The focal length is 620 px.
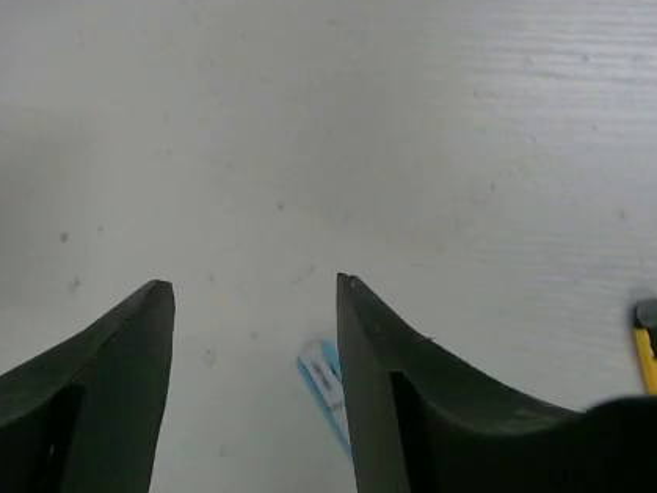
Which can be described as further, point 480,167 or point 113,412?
point 480,167

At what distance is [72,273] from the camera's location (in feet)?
1.082

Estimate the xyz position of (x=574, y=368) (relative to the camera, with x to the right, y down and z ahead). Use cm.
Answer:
(9.9, 4.9, 26.1)

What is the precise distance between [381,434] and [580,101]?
0.715 ft

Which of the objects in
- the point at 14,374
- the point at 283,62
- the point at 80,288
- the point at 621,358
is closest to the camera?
the point at 14,374

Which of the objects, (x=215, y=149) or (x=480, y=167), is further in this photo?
(x=215, y=149)

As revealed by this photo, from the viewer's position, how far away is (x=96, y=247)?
1.067 feet

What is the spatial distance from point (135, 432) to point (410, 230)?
19.3 cm

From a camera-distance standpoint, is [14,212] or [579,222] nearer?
[579,222]

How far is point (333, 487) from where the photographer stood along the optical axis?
29.0cm

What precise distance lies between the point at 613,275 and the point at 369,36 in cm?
14.5

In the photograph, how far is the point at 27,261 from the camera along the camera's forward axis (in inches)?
13.33

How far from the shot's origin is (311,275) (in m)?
0.292

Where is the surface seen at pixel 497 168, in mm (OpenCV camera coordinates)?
(71, -33, 268)

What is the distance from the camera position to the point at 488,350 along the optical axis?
270mm

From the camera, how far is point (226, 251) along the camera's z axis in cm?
30.4

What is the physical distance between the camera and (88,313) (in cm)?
32.7

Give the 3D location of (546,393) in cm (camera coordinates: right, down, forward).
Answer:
(8.8, 6.0, 26.4)

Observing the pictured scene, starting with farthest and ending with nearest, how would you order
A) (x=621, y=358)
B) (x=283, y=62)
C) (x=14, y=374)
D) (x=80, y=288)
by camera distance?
1. (x=80, y=288)
2. (x=283, y=62)
3. (x=621, y=358)
4. (x=14, y=374)

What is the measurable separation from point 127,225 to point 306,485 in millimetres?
157

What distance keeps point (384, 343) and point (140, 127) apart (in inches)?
9.97

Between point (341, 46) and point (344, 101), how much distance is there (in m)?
0.026

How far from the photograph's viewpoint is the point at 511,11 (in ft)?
0.868
